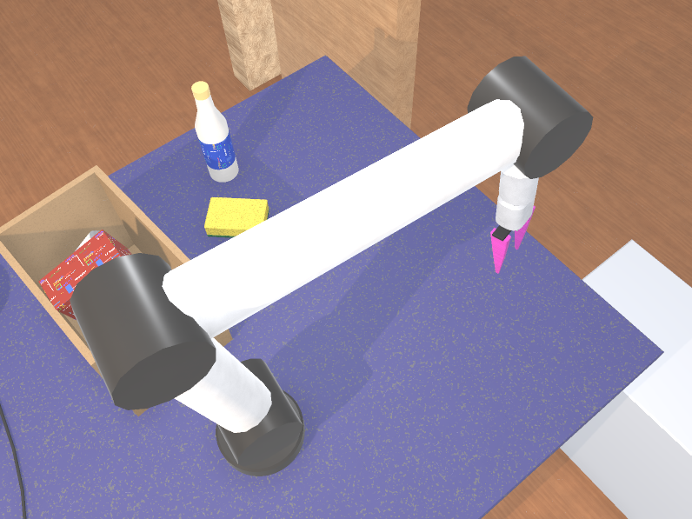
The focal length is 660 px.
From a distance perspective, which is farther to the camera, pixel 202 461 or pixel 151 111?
pixel 151 111

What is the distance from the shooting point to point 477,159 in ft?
2.510

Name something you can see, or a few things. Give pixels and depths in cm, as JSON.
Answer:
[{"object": "bottle", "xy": [214, 136], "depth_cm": 122.6}, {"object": "sponge", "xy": [234, 216], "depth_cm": 125.5}]

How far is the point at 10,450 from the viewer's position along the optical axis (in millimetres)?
1064

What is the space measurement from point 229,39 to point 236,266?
2168mm

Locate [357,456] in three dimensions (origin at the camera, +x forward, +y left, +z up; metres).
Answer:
(1.044, -0.019, -0.313)

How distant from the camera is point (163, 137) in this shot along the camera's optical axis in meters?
2.633

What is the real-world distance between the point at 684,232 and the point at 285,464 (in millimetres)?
1886

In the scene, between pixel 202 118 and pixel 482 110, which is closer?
pixel 482 110

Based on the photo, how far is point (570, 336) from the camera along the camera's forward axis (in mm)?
1142

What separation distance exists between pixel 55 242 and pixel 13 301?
0.184 m

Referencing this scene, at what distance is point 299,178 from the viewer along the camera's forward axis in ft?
4.400

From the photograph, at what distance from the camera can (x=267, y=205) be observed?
1.277m

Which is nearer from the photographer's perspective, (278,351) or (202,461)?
(202,461)

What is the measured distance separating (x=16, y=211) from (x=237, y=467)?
1869 mm

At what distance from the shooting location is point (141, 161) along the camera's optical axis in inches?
54.21

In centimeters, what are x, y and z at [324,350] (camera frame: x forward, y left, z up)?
(114.1, 3.7, -15.8)

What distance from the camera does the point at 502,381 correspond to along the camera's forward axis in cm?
110.3
